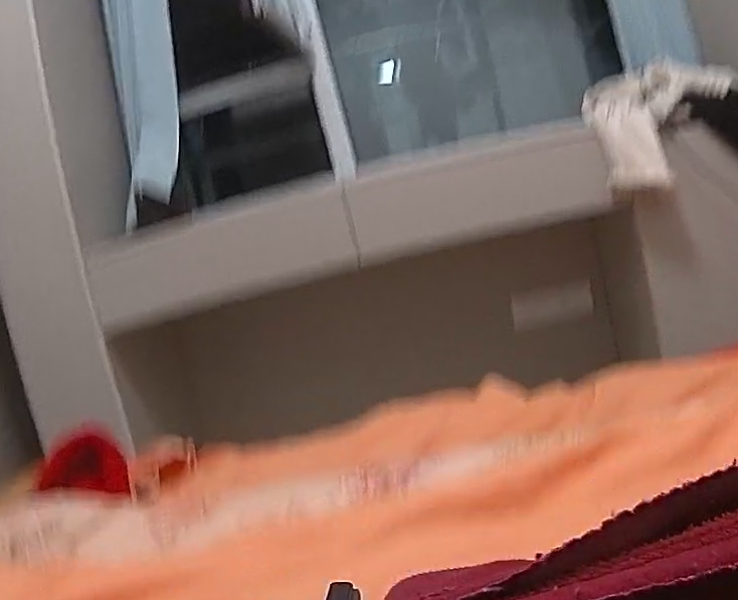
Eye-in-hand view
Would you say the spot at column 146, row 496 or the spot at column 315, row 406 is farther from the camera? I'd go with the spot at column 315, row 406.
From where this photo was taken, how far away is the spot at column 444, row 412 (feet)? Looks like 3.9 feet.
What depth would a depth sensor at the camera report for the spot at column 311, row 1 (feet)? I'd estimate 8.1 feet.
Identify whichever of the spot at column 431, row 529 and the spot at column 138, row 430 lies farther from the camera. The spot at column 138, row 430 is the more distant one.
What is the distance between the spot at column 315, row 406 and the spot at column 431, row 529, measured point to point (feet)? ~5.9 feet
Tell me how far into the scene the spot at column 29, row 461 sits, measured from the camera. Measure in feet. I'd say 7.1 feet.
